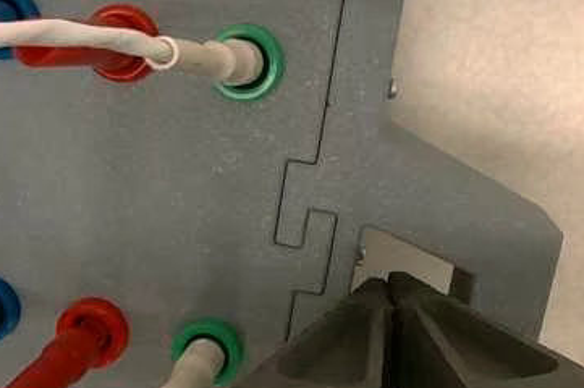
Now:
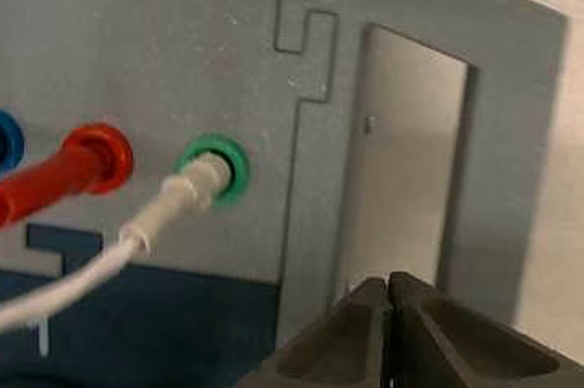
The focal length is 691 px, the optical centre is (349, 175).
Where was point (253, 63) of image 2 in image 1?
[251, 254]
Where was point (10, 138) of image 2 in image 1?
[7, 305]
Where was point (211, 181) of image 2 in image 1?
[204, 375]
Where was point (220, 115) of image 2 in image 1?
[216, 299]
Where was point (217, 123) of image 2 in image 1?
[212, 306]
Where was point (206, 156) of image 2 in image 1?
[200, 345]
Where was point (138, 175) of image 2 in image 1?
[132, 349]
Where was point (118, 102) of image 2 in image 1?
[116, 280]
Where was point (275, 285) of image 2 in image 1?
out of view
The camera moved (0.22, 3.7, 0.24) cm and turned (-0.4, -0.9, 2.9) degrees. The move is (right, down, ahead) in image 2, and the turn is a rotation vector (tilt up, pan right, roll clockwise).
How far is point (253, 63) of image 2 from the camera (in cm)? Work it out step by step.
In image 1: (251, 254)
Lens distortion: small
Without the rotation = (251, 254) rotated by (0.4, 0.9, -2.9) degrees = (266, 254)
Shift in y = 254 - 63 = 191 px
Pixels from centre = 254 - 175 = 79 px
Depth = (focal length * move down - pixels from centre * move ahead) / shift = (691 * 3.7 - 79 * 0.24) / 191 = (2556.7 - 18.96) / 191 = 2537.74 / 191 = 13.3 cm
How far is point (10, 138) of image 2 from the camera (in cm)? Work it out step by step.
In image 1: (7, 305)
Lens distortion: small
Without the rotation = (7, 305) rotated by (0.4, 0.9, -2.9) degrees = (28, 316)
Shift in y = 316 - 138 = 178 px
Pixels from centre = 316 - 175 = 141 px
Depth = (focal length * move down - pixels from centre * move ahead) / shift = (691 * 3.7 - 141 * 0.24) / 178 = (2556.7 - 33.84) / 178 = 2522.86 / 178 = 14.2 cm
